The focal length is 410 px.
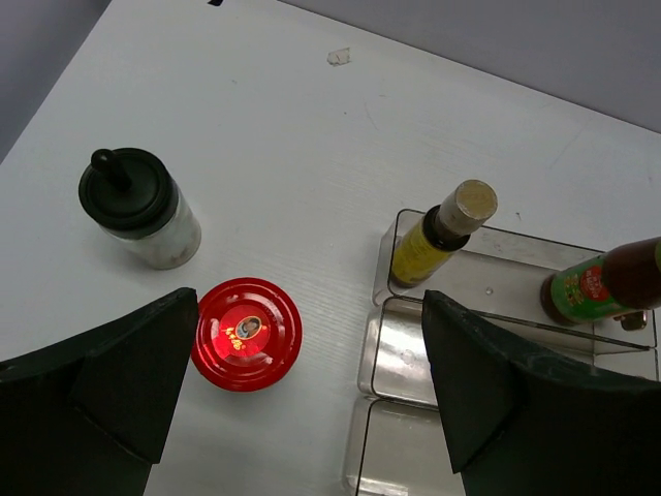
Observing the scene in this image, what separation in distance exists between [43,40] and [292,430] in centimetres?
48.3

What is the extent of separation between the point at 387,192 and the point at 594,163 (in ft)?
0.806

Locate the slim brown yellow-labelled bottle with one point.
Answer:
(439,236)

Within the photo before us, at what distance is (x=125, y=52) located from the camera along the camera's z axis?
44.2 centimetres

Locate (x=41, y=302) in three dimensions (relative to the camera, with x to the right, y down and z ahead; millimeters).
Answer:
(-249, 45, 355)

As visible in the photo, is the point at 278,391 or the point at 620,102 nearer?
the point at 278,391

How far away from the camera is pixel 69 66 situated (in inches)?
16.95

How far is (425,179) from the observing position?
0.427 metres

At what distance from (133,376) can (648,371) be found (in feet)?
1.539

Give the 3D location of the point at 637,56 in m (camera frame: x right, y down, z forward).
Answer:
(0.319, -0.198, 0.407)

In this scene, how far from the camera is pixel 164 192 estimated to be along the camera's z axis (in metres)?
0.283

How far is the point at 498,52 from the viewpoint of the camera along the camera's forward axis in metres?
0.451

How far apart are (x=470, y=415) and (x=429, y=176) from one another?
35.9 centimetres

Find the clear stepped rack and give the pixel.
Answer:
(413, 351)

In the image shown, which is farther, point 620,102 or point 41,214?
point 620,102

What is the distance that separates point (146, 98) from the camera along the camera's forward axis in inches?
16.79

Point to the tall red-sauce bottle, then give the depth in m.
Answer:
(604,285), 0.318 m

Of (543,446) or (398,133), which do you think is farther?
(398,133)

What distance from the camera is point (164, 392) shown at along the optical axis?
0.393ft

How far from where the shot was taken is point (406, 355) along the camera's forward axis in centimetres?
37.0

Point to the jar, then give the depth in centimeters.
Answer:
(247, 333), 23.2 centimeters
